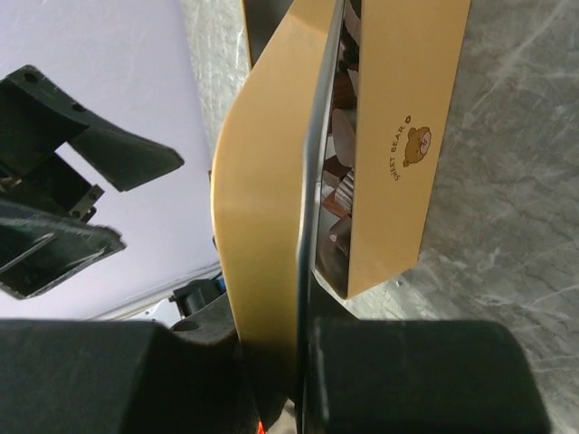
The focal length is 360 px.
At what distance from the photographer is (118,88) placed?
1.885ft

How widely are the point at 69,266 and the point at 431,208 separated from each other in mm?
208

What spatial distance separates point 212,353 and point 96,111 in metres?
0.645

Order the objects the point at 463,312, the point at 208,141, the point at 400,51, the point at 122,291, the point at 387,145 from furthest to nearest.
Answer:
the point at 122,291
the point at 208,141
the point at 463,312
the point at 387,145
the point at 400,51

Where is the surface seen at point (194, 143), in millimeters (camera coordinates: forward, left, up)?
(700, 199, 142)

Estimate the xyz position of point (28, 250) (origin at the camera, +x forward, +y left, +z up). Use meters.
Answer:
(0.194, 0.147, -0.020)

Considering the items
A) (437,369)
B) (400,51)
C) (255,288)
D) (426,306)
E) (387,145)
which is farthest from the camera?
(426,306)

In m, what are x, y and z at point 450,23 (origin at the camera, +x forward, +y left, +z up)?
(0.133, -0.059, 0.072)

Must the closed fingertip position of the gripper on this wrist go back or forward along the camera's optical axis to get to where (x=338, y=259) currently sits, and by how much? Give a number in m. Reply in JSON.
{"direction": "forward", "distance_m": 0.080}

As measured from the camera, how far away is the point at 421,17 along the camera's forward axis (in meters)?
0.124

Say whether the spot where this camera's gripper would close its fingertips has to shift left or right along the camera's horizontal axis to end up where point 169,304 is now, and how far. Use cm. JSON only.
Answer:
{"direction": "left", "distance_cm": 19.0}

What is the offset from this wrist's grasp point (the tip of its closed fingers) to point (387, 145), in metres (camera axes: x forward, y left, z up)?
(0.001, -0.044, 0.048)

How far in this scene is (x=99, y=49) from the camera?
0.528 meters

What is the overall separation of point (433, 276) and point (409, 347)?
19.1 cm

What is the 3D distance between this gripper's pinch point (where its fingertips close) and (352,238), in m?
0.041

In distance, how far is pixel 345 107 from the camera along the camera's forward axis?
0.677 ft

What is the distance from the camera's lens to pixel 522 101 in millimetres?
129

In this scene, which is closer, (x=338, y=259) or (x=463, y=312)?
(x=463, y=312)

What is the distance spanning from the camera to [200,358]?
0.047 metres

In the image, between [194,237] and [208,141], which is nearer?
[208,141]

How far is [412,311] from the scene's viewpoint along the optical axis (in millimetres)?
239

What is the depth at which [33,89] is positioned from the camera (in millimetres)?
231

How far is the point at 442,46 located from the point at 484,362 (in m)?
0.138

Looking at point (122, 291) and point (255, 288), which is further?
point (122, 291)

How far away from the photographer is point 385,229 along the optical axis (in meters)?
0.182

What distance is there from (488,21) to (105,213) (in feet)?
2.403

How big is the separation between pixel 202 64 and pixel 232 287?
0.540 meters
